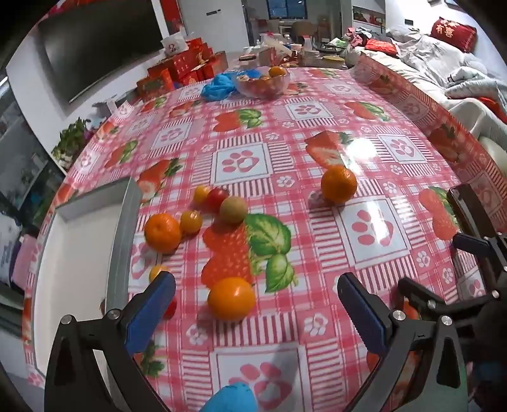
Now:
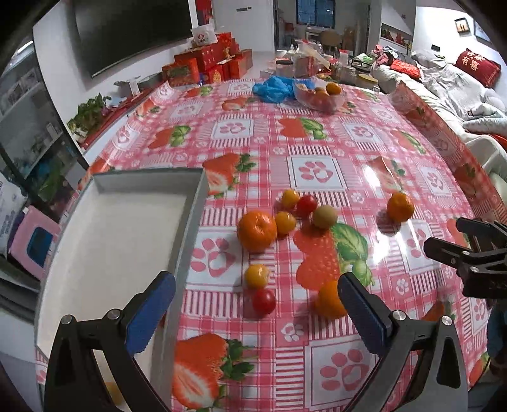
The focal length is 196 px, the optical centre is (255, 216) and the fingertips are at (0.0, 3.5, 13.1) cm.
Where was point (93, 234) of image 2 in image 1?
[65, 256]
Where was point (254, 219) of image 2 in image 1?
[155, 222]
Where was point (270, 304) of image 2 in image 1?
[171, 306]
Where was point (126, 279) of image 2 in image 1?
[86, 290]
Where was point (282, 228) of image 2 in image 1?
[188, 228]
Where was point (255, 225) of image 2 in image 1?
[154, 228]
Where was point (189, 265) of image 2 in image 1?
[117, 269]
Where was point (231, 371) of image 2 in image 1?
[148, 368]
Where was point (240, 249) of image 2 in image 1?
[156, 252]
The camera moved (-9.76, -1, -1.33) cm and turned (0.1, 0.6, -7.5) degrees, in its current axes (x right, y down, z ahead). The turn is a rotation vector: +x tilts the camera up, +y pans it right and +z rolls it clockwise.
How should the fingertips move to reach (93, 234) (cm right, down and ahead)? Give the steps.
Same point in image 1: (65, 256)
Lens distortion: too large to triangulate
Depth by eye ≈ 21.3 cm
Right of the camera ≈ -23.7 cm
Down from the camera ≈ 2.5 cm
Offset = (right, down, depth) − fingertips = (-23.7, 2.5, 21.3) − (0.0, 3.5, 13.1) = (-23.7, -1.0, 8.2) cm
Between the fingers? no
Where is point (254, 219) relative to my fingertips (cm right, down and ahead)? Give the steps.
Same point in image 1: (155, 222)
Lens distortion: too large to triangulate
Depth by eye ≈ 18.2 cm
Right of the camera = (x − centre x) × depth ÷ focal length = (254 − 255) × 18.2 ÷ 196 = -0.1 cm
Down from the camera = (y − centre y) × depth ÷ focal length = (219 − 216) × 18.2 ÷ 196 = 0.3 cm
Offset = (right, down, depth) − fingertips = (-0.1, 0.3, 18.2) − (0.0, 3.5, 13.1) = (-0.1, -3.2, 5.1) cm
Between the fingers? no
